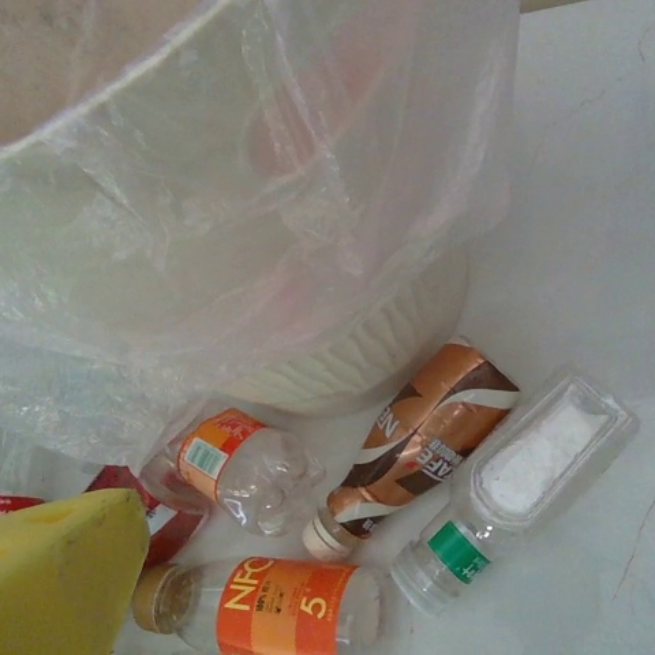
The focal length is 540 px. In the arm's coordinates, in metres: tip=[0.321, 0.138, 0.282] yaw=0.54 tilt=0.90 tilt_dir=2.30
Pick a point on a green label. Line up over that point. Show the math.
Green label: pixel (449, 542)
Spot straight below the gripper: (500, 547)
Error right in the picture ≈ -0.028 m
Error up in the picture ≈ 0.003 m
Picture right, in the arm's axes = (cos(yaw), sin(yaw)) = (cos(0.54), sin(0.54)) = (0.858, 0.514)
Picture up, in the arm's axes = (-sin(yaw), cos(yaw)) = (-0.514, 0.858)
Move = error right * picture right + error up * picture up = -0.028 * (0.858, 0.514) + 0.003 * (-0.514, 0.858) = (-0.026, -0.012) m
Goal = tip + move = (0.321, 0.138) + (-0.026, -0.012) = (0.295, 0.126) m
Length of the move = sqrt((-0.026)^2 + (-0.012)^2) = 0.029 m
Lined up already (within 0.02 m)? 0.029 >= 0.02, so no
